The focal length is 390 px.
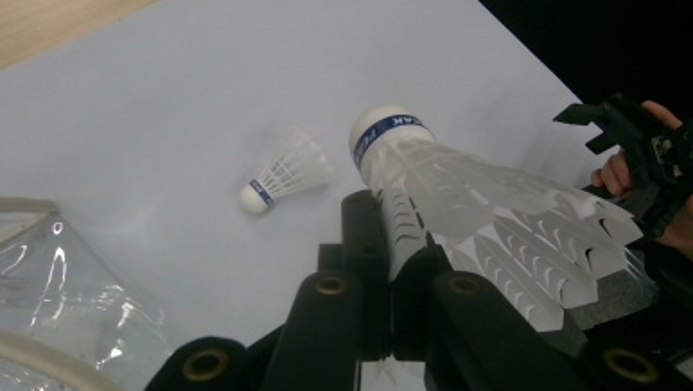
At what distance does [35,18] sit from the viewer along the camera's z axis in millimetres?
346

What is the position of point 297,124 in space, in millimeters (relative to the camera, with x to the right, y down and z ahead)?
(-48, -69, 381)

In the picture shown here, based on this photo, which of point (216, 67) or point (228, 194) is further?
point (216, 67)

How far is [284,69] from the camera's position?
1.300 ft

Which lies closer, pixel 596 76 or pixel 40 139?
pixel 40 139

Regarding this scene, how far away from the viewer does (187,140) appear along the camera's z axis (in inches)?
13.32

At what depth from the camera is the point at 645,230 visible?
1.146 ft

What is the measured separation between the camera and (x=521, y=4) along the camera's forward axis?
56.5 cm

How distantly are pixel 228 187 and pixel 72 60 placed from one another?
17.0cm

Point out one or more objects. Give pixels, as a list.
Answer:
- clear bag [38,287]

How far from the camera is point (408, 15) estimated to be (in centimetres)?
48.1

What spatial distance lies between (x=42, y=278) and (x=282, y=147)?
19.9cm

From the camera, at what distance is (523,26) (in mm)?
551

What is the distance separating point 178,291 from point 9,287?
0.359ft

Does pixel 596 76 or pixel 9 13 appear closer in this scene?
pixel 9 13

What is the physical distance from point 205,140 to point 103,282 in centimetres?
14.0

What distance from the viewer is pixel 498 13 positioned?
54.1 centimetres

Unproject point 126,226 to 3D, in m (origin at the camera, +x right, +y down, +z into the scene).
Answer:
(-0.172, 0.025, 0.300)
